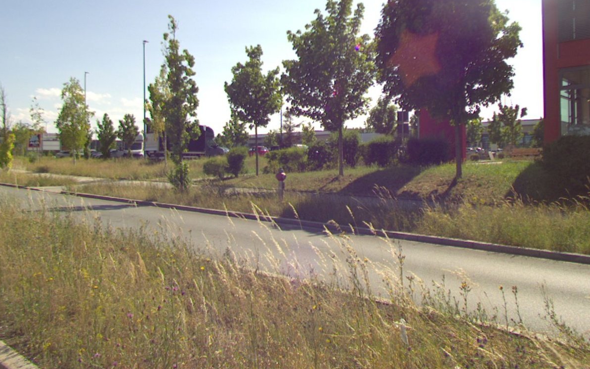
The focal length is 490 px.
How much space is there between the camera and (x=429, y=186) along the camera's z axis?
57.4ft

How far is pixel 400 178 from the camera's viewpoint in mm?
19147

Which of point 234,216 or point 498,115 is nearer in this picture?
point 234,216

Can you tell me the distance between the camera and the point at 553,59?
2149cm

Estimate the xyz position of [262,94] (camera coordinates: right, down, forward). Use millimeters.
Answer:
(-1637, -4316, 24168)

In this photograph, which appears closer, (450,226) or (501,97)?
(450,226)

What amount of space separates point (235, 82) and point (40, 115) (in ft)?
110

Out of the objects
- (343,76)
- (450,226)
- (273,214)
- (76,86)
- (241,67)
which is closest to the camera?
(450,226)

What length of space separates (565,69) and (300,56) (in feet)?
38.4

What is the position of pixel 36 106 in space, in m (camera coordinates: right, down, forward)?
(-25.88, -7.60, 49.27)

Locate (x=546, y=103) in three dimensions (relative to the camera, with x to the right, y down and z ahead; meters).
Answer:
(11.27, -3.53, 21.75)

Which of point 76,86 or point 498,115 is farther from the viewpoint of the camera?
point 76,86

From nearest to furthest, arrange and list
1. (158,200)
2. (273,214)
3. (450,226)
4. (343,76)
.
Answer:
(450,226) < (273,214) < (158,200) < (343,76)

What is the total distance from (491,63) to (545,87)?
7134 mm

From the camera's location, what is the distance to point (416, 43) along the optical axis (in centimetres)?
1561

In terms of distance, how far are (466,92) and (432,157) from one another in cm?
670

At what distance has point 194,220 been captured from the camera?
12023 millimetres

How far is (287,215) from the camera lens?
11.9 meters

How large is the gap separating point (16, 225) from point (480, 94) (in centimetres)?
1344

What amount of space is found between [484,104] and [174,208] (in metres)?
10.5

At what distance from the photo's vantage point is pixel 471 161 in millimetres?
20462

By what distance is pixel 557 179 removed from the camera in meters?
13.9

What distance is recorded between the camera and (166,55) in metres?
16.6
